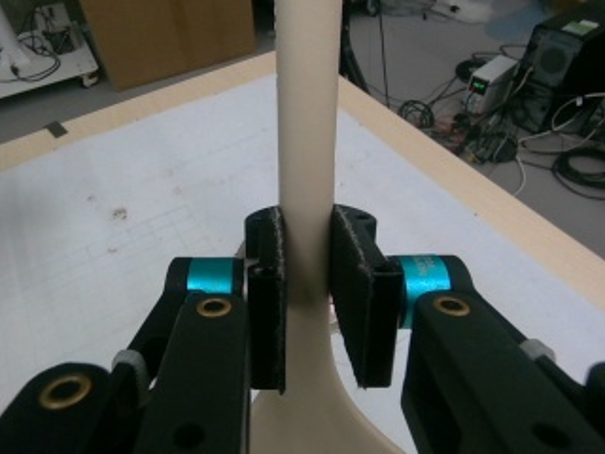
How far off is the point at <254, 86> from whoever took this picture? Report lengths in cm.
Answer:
64.7 cm
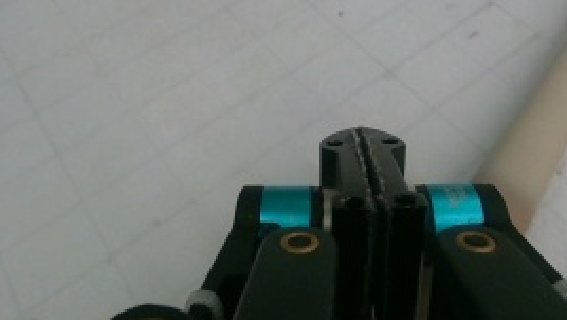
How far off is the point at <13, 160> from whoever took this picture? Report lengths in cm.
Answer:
13.9 cm
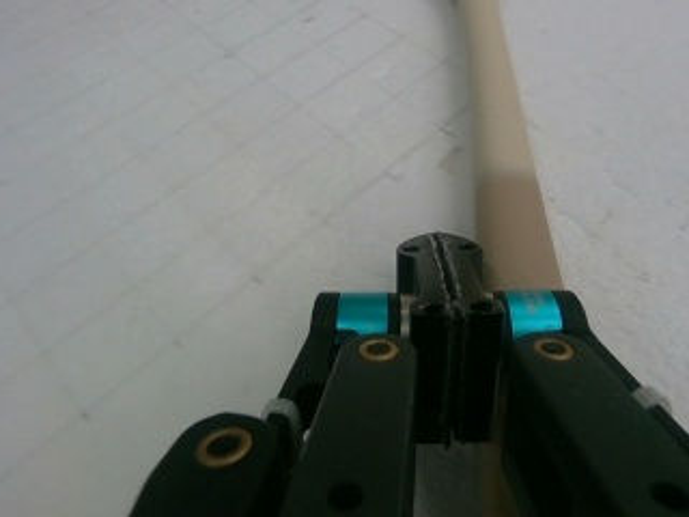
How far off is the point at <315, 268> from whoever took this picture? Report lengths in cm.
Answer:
12.2 cm
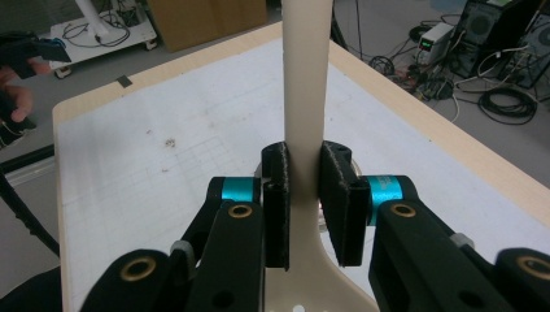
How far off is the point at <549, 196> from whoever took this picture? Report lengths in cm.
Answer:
35.8 cm
